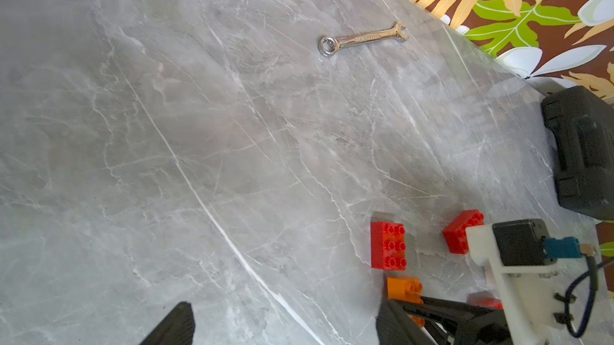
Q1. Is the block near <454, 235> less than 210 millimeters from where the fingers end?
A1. No

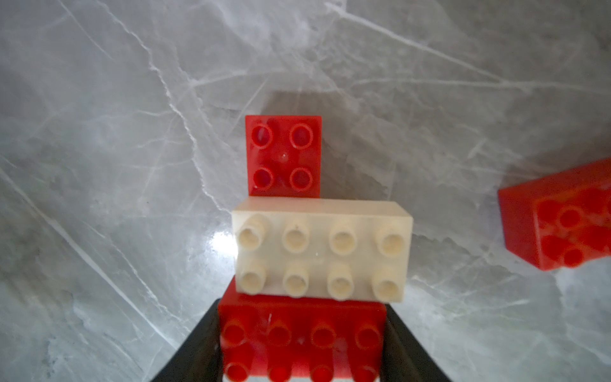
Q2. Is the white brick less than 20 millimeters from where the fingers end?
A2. No

